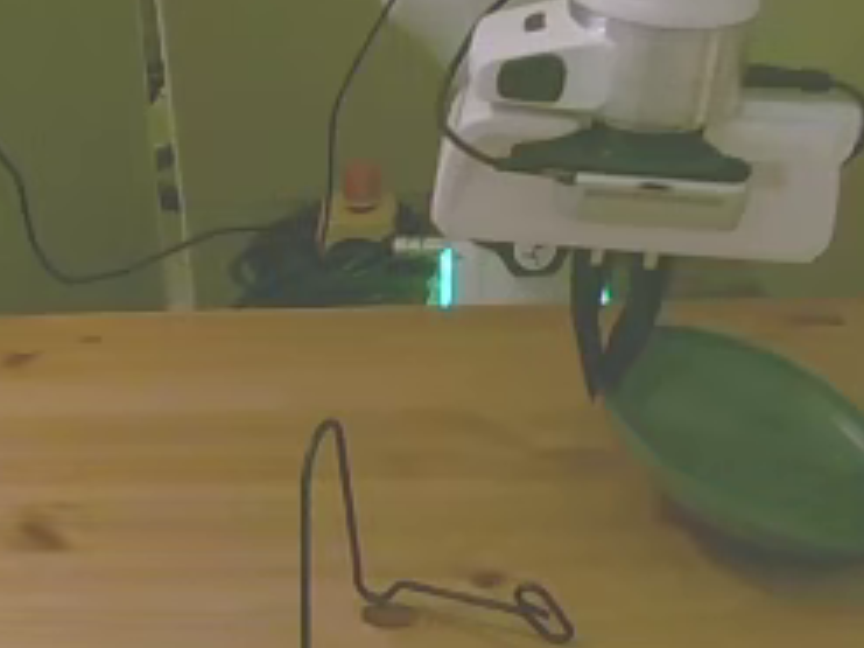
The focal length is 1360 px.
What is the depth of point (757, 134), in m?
0.638
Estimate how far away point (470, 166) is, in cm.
65.9
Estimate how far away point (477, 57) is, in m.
0.637
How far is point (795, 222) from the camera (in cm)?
66.2
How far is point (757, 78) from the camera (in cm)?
63.6
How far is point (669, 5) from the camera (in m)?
0.585
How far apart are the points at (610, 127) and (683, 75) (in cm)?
5.4
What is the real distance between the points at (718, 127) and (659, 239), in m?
0.063
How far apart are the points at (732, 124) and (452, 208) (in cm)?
13.7
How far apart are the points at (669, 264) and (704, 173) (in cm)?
5.4
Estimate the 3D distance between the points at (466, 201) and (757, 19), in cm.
15.7
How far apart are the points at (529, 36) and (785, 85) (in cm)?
12.2
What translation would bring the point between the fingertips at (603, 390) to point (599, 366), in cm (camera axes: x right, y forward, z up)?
-0.6, -2.2, 1.3
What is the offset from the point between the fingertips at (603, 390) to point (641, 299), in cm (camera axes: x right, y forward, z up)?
1.0, -4.8, 4.6
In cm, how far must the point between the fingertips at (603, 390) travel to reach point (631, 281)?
7.7
